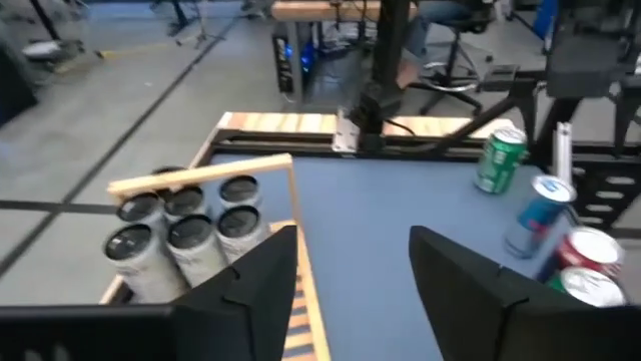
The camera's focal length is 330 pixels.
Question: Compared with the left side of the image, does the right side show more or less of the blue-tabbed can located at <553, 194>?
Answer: more

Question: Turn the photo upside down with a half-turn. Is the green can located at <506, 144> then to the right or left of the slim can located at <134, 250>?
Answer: left

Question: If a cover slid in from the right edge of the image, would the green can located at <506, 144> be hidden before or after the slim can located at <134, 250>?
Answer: before

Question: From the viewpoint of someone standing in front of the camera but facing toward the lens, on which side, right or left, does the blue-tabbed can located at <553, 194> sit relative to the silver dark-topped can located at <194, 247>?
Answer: left

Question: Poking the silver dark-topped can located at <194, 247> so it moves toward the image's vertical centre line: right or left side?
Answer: left

